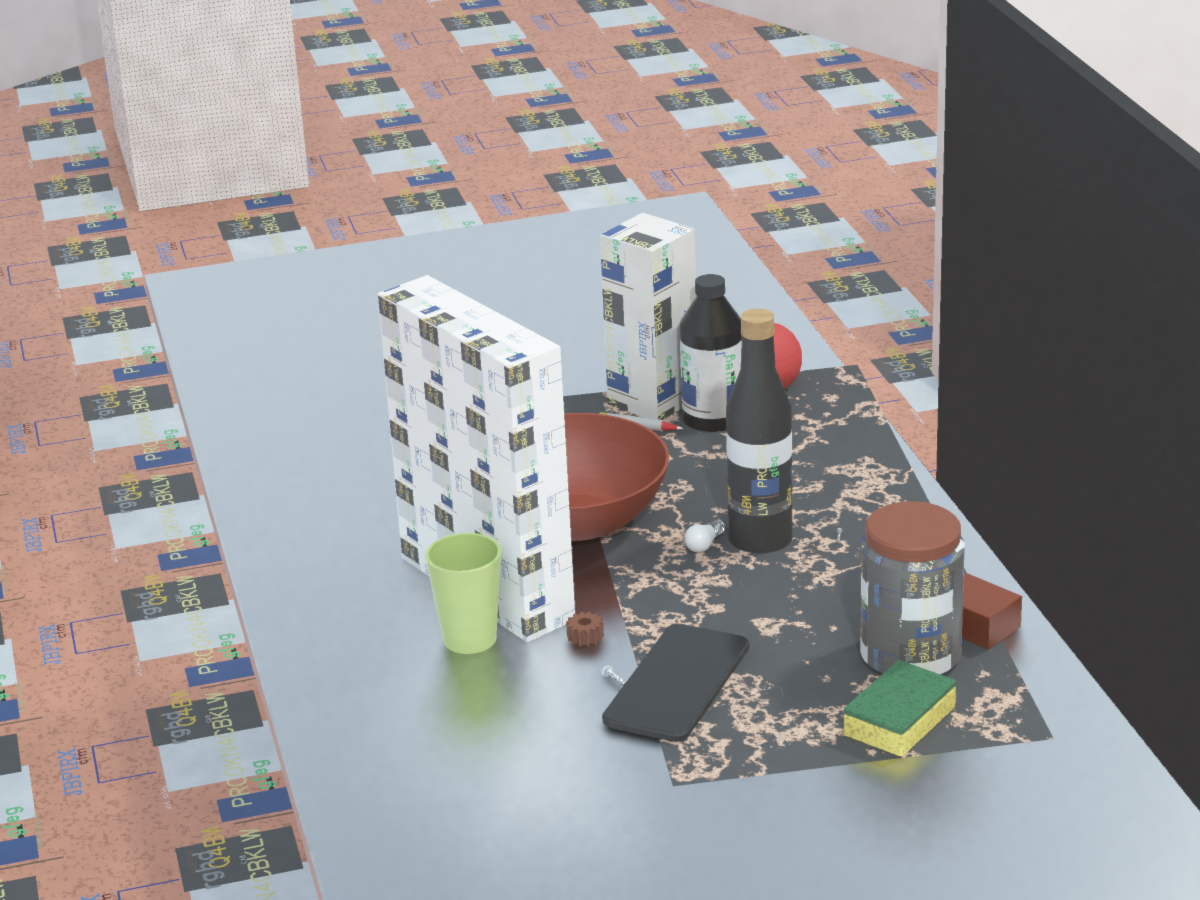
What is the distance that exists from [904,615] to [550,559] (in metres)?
0.317

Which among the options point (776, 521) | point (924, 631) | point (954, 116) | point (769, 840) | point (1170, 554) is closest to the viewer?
point (769, 840)

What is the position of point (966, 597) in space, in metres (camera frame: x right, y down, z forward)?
(0.320, 0.129, 2.281)

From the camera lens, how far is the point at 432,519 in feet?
7.774

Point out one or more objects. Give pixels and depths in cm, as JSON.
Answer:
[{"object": "jar", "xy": [912, 587], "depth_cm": 217.9}]

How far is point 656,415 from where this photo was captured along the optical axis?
8.696 feet

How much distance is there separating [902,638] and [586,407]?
591 millimetres

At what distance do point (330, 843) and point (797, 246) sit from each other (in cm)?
295.2

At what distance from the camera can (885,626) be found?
2.207 metres

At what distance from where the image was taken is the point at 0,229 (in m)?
5.102

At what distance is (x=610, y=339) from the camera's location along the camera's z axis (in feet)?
8.698

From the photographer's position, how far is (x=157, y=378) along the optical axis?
451.2cm

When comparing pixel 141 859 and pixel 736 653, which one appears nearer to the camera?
pixel 736 653

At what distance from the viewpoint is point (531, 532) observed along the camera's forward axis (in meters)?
2.261

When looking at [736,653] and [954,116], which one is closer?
[736,653]

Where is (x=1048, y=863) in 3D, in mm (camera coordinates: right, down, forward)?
(345, 318, 2007)

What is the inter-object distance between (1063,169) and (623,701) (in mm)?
994

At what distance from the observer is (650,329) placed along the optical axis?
102.61 inches
